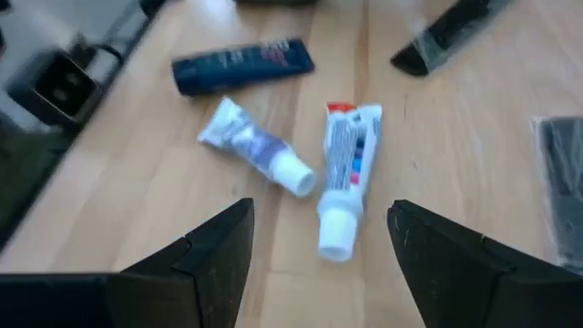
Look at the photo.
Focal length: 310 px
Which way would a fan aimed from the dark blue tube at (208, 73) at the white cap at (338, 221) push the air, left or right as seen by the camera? right
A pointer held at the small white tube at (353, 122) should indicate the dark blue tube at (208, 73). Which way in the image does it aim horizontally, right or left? left
